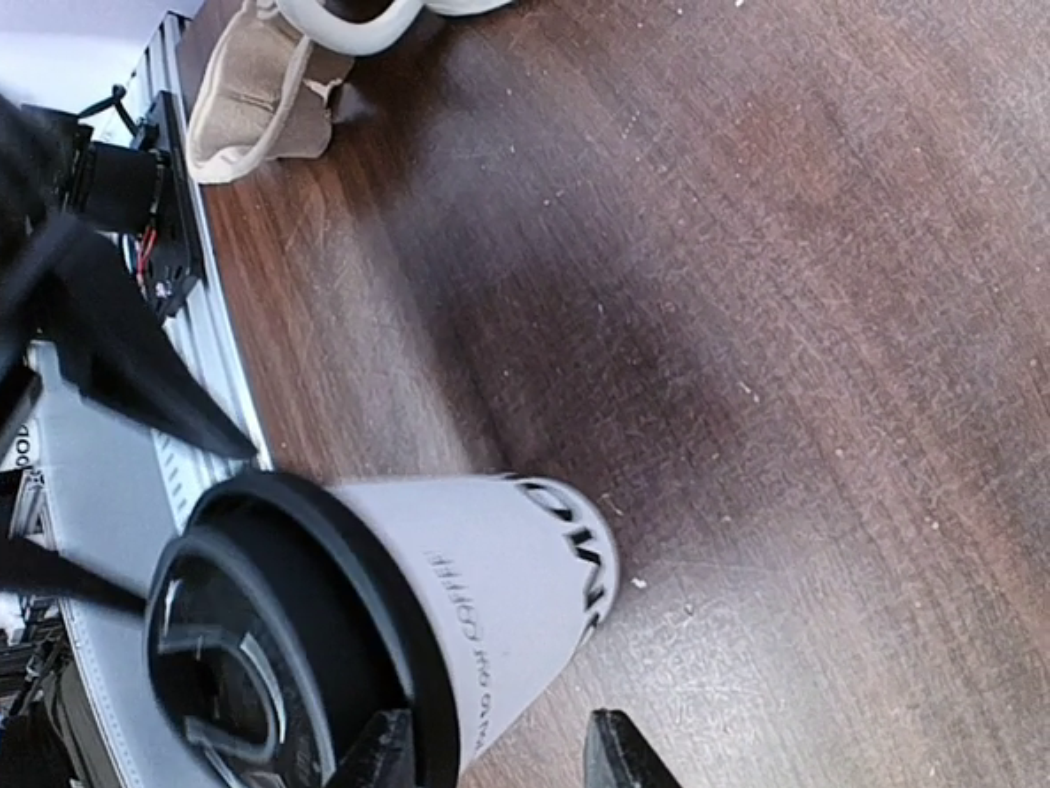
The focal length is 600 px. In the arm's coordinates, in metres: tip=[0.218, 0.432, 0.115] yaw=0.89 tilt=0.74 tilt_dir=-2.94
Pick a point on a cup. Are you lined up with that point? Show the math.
Cup: at (312, 610)
Going straight down, the gripper lands at: (687, 601)
Error right in the picture ≈ -0.025 m
Error up in the picture ≈ 0.024 m
Picture right, in the arm's axes = (cos(yaw), sin(yaw)) = (cos(0.89), sin(0.89)) = (0.629, 0.777)
Picture up, in the arm's axes = (-sin(yaw), cos(yaw)) = (-0.777, 0.629)
Move = error right · picture right + error up · picture up = -0.025 · (0.629, 0.777) + 0.024 · (-0.777, 0.629) = (-0.034, -0.004) m
New position = tip + move = (0.218, 0.432) + (-0.034, -0.004) = (0.184, 0.428) m
Distance to move = √((-0.034)² + (-0.004)²) = 0.034 m
Lined up (within 0.02 m)? 0.034 ≥ 0.02, so no
